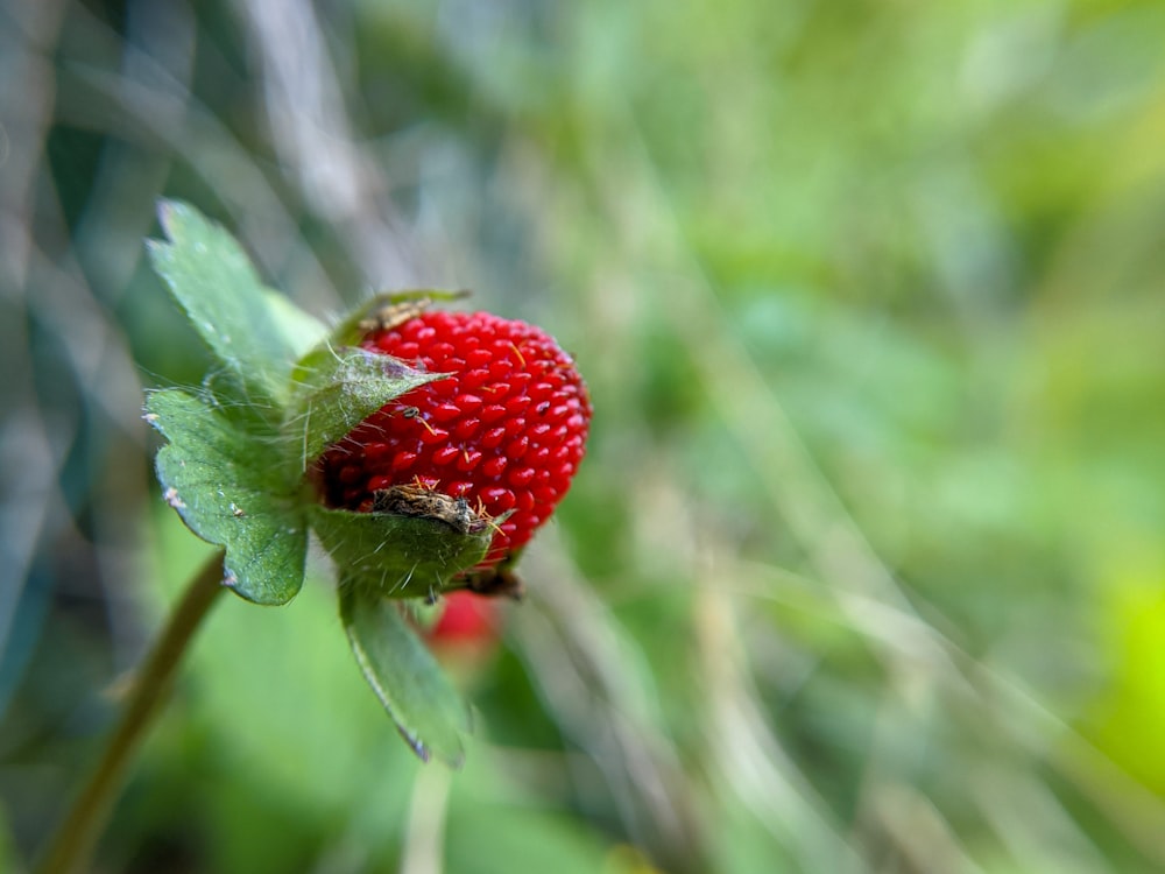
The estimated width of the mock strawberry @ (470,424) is 11 mm.
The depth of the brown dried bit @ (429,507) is 51 mm.
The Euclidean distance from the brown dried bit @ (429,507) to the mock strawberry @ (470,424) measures 5 mm.
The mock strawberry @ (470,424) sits 54 mm from the camera.
